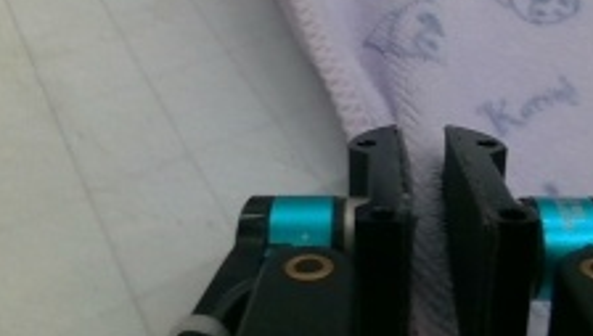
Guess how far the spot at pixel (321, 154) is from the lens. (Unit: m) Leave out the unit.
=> 0.119
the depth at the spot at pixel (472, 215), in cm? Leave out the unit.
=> 7.8
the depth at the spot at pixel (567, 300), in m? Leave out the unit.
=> 0.062
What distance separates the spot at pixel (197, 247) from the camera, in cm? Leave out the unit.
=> 10.9
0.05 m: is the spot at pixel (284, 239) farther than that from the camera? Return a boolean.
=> true
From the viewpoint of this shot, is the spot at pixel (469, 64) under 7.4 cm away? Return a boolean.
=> false
